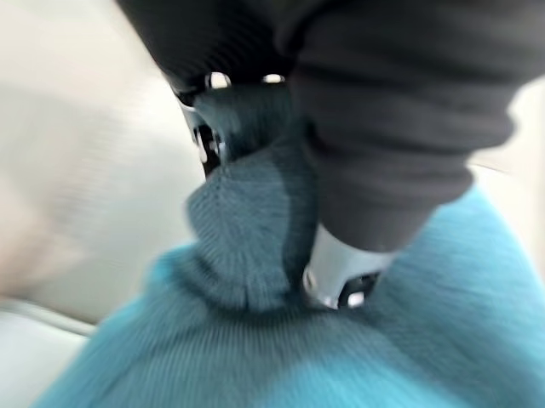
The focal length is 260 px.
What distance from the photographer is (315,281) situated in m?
0.087

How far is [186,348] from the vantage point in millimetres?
90

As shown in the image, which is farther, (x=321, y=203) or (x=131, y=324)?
(x=131, y=324)

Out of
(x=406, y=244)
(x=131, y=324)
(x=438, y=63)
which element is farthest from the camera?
(x=131, y=324)

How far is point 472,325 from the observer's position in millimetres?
84

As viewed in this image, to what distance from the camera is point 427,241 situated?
0.289ft

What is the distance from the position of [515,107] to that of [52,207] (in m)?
0.532

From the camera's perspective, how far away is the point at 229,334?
3.76 inches

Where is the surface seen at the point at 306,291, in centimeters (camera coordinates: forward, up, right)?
(9.2, -2.9, 0.9)

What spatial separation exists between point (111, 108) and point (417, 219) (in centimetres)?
15.1

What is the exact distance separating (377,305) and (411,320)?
0.012 m

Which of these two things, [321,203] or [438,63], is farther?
[321,203]

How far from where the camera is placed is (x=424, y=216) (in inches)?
2.39

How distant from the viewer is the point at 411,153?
54mm

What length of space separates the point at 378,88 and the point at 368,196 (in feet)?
0.075

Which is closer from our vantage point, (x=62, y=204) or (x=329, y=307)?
(x=329, y=307)

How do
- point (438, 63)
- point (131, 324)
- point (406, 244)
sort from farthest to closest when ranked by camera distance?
point (131, 324)
point (406, 244)
point (438, 63)

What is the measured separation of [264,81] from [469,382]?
0.375ft

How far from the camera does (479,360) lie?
0.263 feet

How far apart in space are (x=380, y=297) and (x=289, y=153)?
0.056 meters

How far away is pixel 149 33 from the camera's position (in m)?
0.065

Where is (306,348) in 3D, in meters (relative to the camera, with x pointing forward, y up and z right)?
(0.088, -0.047, 0.009)

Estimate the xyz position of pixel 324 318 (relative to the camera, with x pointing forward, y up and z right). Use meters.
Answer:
(0.089, -0.037, 0.016)
